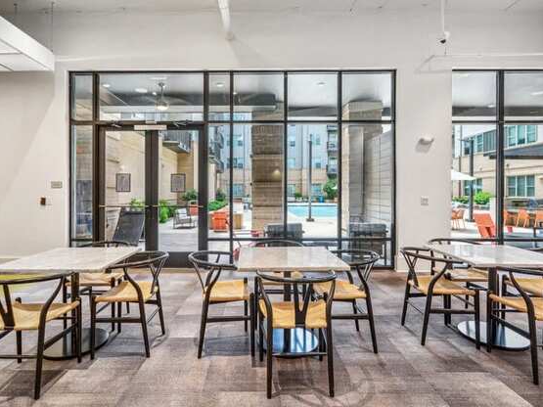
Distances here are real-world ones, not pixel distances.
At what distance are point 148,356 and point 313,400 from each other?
1419 millimetres

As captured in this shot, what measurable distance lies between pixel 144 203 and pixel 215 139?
1.62m

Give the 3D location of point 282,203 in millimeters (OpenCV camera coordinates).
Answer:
(188, 8, 6208)

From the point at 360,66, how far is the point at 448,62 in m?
1.46

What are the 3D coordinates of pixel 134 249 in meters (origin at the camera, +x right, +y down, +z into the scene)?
(-1.32, 0.45, 3.59)

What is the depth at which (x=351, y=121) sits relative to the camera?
6084 millimetres

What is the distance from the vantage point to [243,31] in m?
6.02

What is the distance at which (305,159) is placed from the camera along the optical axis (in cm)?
617

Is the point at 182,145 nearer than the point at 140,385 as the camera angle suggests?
No

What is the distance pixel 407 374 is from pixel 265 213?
3898mm

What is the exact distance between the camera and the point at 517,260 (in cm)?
291

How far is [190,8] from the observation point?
5.95 meters

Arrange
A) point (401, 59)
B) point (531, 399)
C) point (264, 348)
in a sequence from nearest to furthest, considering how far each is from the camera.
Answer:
point (531, 399)
point (264, 348)
point (401, 59)

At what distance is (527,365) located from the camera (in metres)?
2.74

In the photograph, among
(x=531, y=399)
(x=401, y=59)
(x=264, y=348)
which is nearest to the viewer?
(x=531, y=399)

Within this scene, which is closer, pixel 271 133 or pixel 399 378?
pixel 399 378

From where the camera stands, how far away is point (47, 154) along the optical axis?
20.2ft

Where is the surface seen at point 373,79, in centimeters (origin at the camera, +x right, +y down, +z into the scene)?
(172, -209, 609)

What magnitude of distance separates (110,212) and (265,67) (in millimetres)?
3561

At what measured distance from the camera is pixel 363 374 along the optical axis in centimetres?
265

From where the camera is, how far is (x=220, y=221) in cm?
622

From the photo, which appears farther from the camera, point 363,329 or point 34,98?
point 34,98

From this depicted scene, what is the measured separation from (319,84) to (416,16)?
1.91 metres
